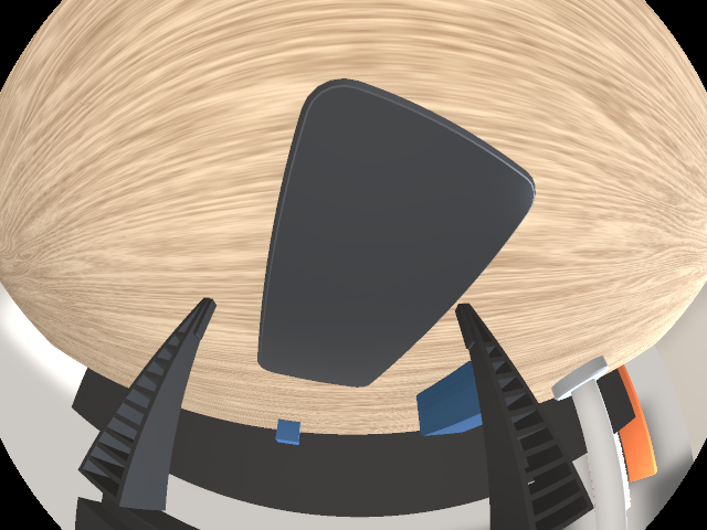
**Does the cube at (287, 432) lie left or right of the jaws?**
left

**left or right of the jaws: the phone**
right

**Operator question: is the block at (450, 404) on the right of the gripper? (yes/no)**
yes

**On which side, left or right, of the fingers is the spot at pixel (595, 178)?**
right

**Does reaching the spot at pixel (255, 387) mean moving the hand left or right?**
left

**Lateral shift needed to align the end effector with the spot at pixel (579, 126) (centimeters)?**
8.1 cm to the right

